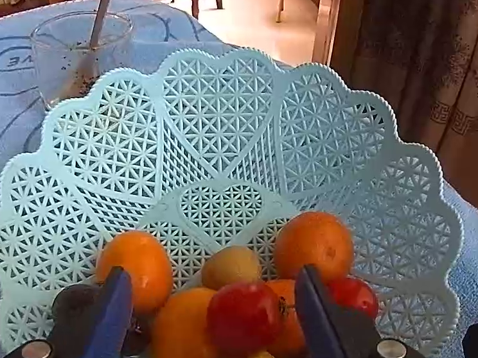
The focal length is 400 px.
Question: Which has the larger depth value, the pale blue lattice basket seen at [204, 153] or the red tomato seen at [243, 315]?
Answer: The pale blue lattice basket

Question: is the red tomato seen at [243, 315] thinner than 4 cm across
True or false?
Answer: True

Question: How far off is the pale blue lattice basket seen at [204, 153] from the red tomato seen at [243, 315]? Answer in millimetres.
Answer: About 128 mm

